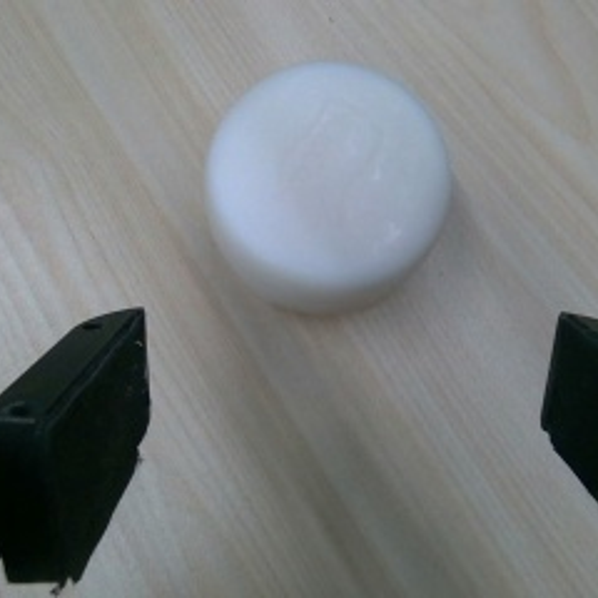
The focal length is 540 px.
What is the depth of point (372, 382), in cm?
16.3
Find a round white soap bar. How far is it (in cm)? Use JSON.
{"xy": [330, 183], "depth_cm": 13.5}
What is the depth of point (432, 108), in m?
0.178
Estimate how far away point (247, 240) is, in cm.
13.4
